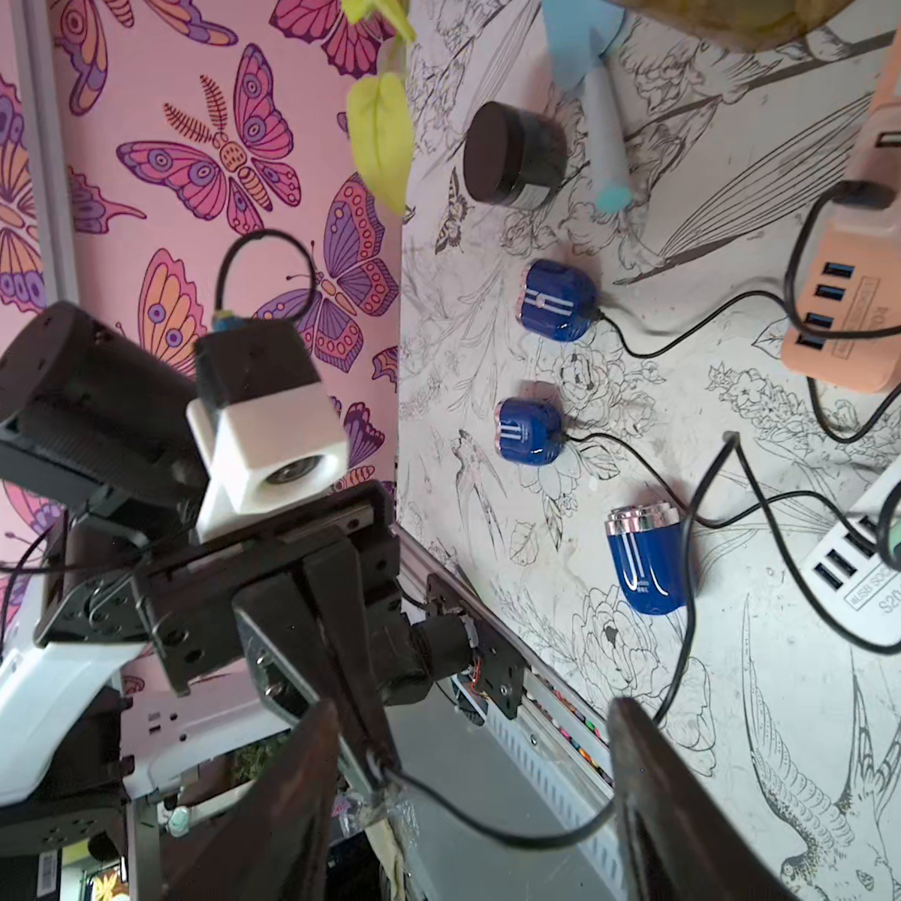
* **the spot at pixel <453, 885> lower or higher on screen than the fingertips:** lower
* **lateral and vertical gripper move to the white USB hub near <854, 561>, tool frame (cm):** right 18, down 6
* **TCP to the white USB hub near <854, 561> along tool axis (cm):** 13
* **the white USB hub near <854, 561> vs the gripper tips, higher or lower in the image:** higher
